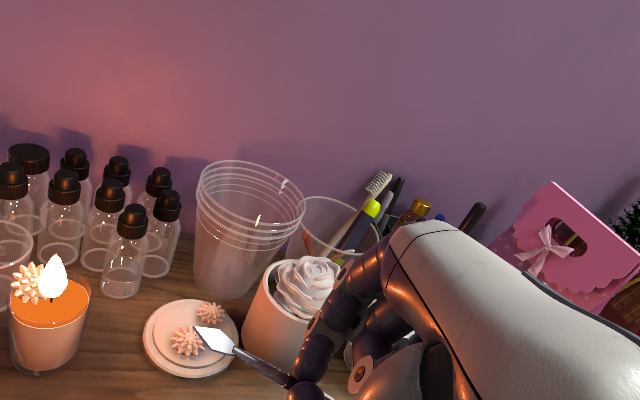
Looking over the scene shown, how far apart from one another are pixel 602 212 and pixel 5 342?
2.167 ft

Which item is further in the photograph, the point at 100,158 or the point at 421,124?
the point at 421,124

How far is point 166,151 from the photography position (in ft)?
1.292

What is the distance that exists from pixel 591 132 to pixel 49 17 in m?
0.544

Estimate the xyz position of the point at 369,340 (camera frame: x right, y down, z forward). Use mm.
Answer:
(19, 55, 162)

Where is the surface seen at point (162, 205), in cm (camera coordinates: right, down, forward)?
(-13.2, 0.5, 34.9)

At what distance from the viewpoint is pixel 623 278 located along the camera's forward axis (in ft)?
1.197

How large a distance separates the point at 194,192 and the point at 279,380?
29.6cm

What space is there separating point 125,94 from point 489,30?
0.332 m

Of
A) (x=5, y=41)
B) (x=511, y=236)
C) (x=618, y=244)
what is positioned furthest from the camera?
(x=511, y=236)

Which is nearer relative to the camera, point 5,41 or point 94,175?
point 5,41

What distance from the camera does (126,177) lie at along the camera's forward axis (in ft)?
1.201

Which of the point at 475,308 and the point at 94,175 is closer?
the point at 475,308

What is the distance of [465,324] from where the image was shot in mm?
90

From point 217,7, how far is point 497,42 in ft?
0.842

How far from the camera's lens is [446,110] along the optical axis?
423mm

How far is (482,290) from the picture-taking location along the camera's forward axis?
9.5cm

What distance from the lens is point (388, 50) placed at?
37.7 cm

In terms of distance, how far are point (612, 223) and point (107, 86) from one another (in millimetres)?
593

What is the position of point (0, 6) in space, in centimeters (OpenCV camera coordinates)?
(-23.5, -14.3, 30.5)

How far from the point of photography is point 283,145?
41.3 cm

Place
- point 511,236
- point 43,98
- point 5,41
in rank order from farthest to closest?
point 511,236 → point 43,98 → point 5,41

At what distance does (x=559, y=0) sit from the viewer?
379 mm
